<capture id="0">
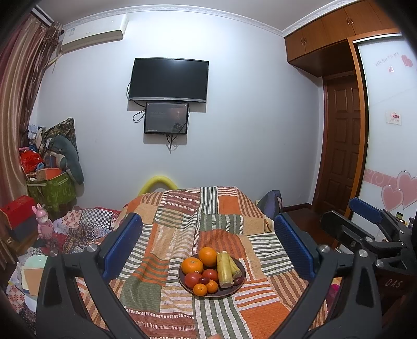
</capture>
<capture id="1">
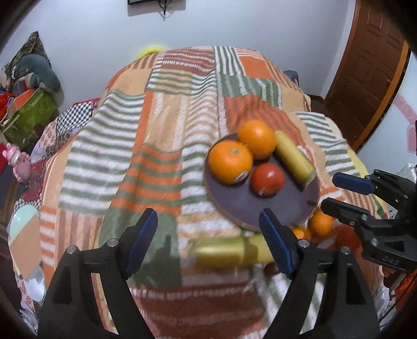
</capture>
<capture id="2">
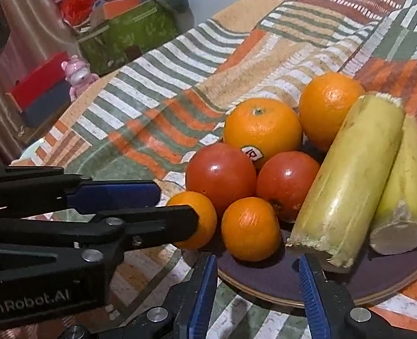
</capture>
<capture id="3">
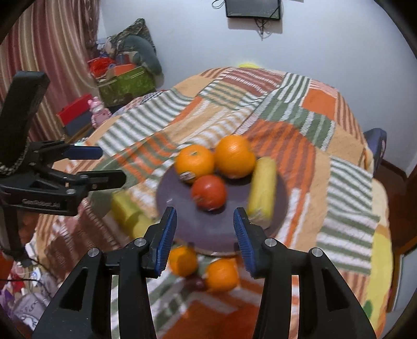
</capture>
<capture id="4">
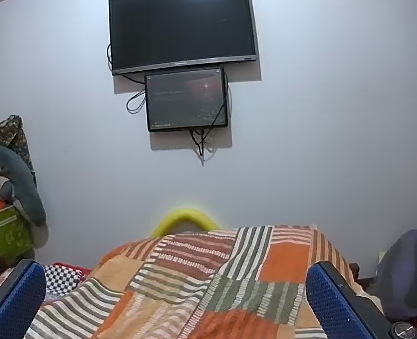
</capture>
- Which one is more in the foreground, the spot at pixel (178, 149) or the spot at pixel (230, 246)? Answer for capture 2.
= spot at pixel (230, 246)
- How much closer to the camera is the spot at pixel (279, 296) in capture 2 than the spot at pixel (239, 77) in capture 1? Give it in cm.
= 29.7
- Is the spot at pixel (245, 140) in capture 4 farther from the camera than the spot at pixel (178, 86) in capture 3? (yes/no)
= Yes
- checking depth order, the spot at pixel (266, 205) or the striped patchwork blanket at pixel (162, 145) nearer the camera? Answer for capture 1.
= spot at pixel (266, 205)
